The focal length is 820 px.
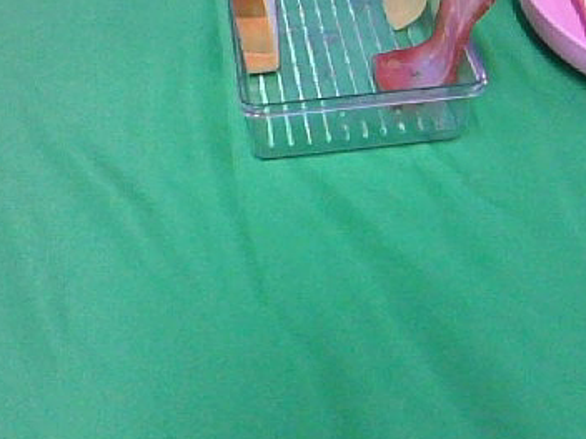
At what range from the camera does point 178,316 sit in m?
0.41

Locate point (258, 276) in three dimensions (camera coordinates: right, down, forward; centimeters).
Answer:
(-1.7, 2.9, 42.0)

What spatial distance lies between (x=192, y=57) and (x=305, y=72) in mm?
73

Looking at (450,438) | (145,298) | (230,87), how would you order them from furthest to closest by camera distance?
(230,87) > (145,298) > (450,438)

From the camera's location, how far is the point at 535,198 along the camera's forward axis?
17.68 inches

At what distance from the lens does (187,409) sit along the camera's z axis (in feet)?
1.26

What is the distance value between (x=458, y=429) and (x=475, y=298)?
6.7 centimetres

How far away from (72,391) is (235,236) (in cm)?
10.8

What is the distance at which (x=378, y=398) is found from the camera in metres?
0.39

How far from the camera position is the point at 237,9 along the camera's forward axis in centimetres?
46.4

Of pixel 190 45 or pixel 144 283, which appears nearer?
pixel 144 283

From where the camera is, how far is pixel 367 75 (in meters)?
0.50

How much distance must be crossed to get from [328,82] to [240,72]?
5.8 cm

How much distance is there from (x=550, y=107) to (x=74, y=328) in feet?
0.97

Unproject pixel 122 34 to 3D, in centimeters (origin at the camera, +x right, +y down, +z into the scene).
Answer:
(-11.0, -11.9, 52.2)

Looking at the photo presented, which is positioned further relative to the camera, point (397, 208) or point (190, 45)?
point (190, 45)

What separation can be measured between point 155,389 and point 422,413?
0.398 feet

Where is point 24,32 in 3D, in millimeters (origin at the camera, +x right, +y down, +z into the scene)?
(-173, -120, 522)

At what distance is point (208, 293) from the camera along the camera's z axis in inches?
16.37

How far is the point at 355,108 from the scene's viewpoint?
1.463 ft

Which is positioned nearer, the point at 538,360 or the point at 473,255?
the point at 538,360

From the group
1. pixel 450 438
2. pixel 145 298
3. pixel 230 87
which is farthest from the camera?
pixel 230 87

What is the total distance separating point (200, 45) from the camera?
0.52 m
